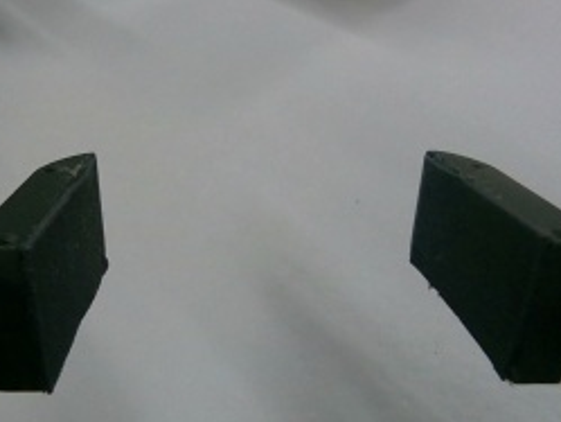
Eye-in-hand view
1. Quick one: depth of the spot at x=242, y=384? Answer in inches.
~5.7 in
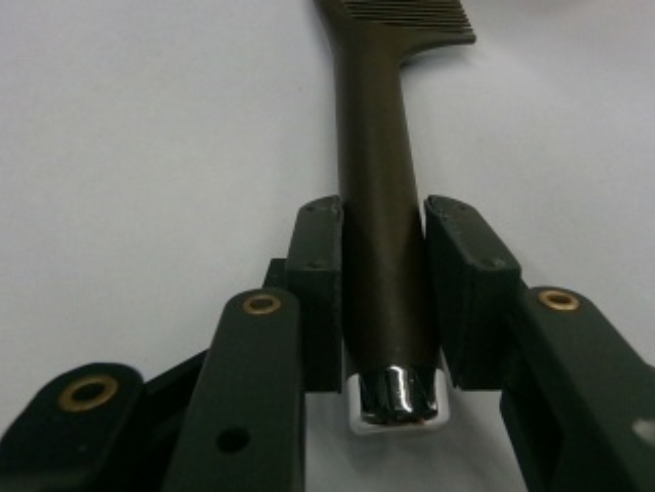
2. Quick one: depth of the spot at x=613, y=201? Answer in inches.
~4.5 in
